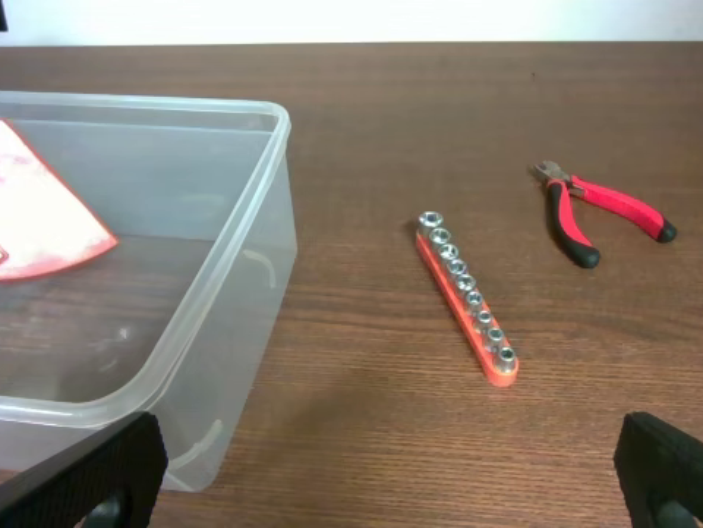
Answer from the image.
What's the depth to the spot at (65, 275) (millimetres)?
About 330 mm.
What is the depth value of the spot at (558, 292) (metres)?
About 0.283 m.
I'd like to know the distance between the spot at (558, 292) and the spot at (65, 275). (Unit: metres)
About 0.322 m.
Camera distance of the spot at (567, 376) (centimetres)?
About 24.4 cm.
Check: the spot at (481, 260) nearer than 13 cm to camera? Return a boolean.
False
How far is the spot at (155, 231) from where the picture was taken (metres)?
About 0.347 m.
